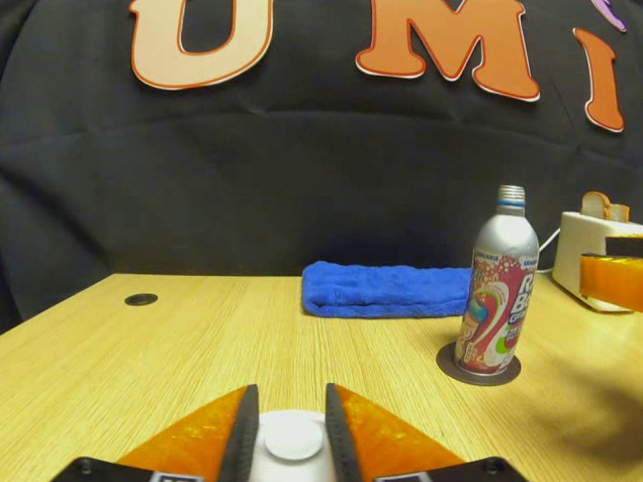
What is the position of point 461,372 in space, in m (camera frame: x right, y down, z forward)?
(0.146, 0.147, 0.282)

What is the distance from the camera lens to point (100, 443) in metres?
0.150

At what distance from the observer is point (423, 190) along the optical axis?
1.811 feet

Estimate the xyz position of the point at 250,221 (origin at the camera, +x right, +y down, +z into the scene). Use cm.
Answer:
(-12.5, -4.0, 56.2)

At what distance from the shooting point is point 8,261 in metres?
0.451

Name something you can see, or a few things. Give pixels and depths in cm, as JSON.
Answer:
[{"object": "teacup lid", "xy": [293, 470], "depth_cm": 9.9}, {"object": "desk", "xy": [93, 364], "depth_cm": 25.8}]

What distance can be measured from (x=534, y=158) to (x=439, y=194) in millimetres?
229

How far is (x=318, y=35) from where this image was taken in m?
0.453

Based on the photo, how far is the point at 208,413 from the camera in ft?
0.363

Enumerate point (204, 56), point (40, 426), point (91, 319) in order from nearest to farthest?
point (40, 426) < point (91, 319) < point (204, 56)

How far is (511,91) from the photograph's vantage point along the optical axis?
46.9 centimetres

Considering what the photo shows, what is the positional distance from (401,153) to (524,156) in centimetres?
25.7

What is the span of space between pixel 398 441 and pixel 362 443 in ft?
0.043

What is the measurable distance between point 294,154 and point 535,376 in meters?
0.499

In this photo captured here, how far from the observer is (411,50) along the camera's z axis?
1.483ft

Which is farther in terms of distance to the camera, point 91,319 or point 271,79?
point 271,79

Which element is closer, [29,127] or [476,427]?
[476,427]

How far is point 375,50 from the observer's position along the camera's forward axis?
1.504 feet
